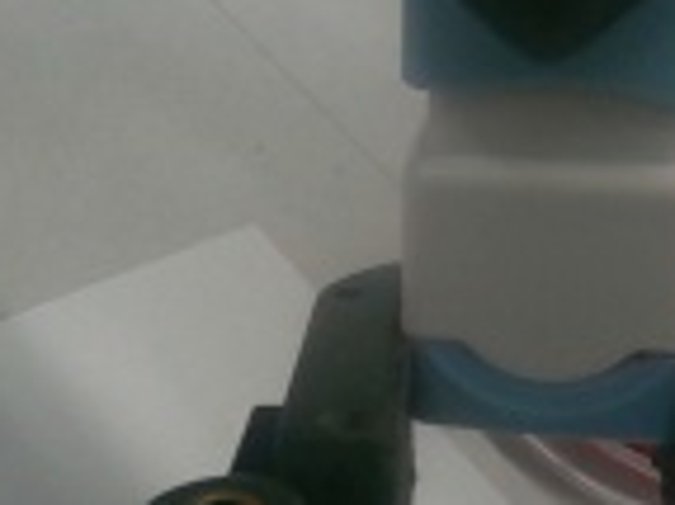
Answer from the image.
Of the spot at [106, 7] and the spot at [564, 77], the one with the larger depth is the spot at [106, 7].
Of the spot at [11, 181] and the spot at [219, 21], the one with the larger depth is the spot at [219, 21].
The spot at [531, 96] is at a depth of 3 inches.
